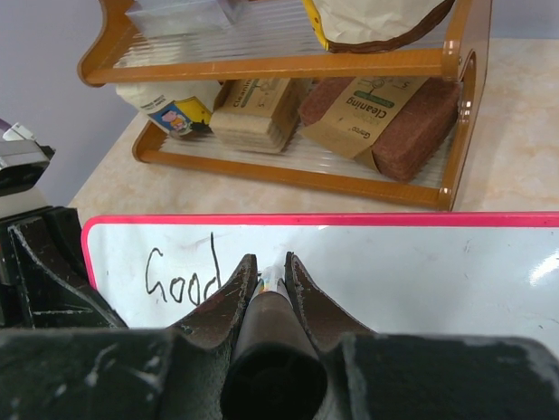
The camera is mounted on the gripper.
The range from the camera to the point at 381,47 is 278 mm.
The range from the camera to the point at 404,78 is 365 mm.
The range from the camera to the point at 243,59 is 363 mm.
